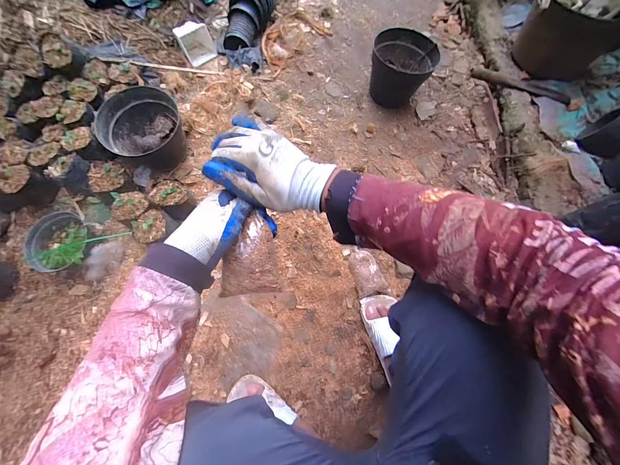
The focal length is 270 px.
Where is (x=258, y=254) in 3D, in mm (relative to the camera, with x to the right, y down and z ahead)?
(-63, 27, 337)

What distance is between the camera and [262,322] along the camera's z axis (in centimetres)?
68.2

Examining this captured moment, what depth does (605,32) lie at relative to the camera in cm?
76.1

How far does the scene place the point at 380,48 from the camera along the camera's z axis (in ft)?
3.130

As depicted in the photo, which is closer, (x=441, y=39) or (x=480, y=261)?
(x=480, y=261)

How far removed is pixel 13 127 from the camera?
2.685 ft

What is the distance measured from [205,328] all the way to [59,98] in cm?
81.1

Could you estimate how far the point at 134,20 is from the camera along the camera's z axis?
96.6cm

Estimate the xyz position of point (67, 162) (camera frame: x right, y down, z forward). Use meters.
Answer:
(-0.662, -0.190, 0.748)

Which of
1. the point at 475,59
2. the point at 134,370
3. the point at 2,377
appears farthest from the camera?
the point at 475,59

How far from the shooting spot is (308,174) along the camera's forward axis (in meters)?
0.336

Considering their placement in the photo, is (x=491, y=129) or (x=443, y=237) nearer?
(x=443, y=237)

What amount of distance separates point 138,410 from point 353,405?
559 mm

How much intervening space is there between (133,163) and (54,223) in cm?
27.2

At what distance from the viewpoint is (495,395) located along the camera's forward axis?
0.311 m

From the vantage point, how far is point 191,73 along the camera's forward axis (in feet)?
3.146

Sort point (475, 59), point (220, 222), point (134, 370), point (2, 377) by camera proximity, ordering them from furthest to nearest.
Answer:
point (475, 59)
point (2, 377)
point (220, 222)
point (134, 370)

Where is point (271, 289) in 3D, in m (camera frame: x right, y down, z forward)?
(-0.049, 0.074, 0.354)

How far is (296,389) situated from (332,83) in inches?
38.48

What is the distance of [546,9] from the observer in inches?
30.95

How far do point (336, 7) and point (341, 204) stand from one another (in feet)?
3.996

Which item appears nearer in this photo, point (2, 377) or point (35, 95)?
point (2, 377)

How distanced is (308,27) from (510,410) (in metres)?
1.292
